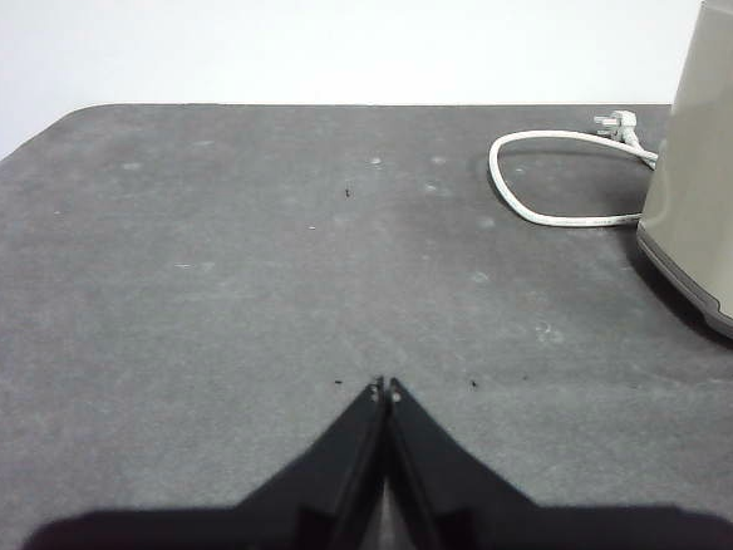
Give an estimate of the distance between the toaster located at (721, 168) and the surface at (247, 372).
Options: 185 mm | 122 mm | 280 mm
280 mm
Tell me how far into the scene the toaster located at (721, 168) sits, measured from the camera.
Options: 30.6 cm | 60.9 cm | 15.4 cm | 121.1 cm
30.6 cm
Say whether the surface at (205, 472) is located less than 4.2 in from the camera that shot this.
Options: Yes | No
No
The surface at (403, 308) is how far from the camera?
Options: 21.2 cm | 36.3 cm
36.3 cm
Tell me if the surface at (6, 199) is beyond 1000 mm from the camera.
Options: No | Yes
No
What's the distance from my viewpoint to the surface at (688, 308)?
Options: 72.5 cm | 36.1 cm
36.1 cm
